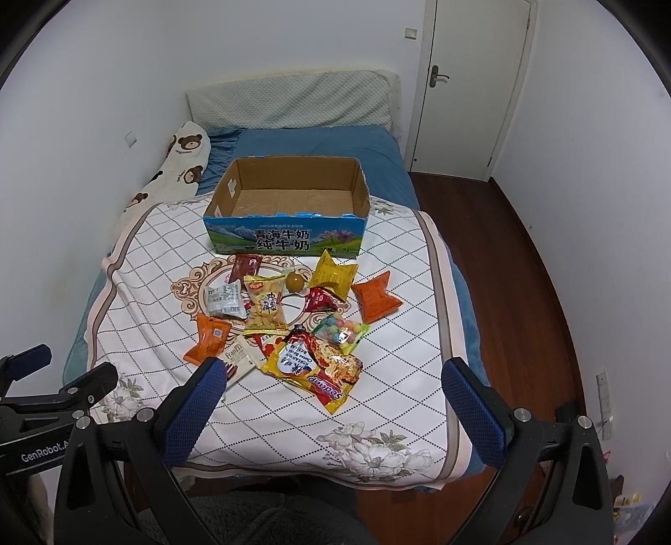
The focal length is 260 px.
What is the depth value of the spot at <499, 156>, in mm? Approximately 1774mm
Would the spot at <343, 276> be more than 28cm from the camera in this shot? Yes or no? Yes
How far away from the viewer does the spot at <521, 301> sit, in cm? Approximately 135.5cm
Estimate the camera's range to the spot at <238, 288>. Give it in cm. Approximately 52.6cm
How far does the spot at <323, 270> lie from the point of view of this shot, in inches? Approximately 21.2in
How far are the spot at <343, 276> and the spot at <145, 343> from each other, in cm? Approximately 44.8cm
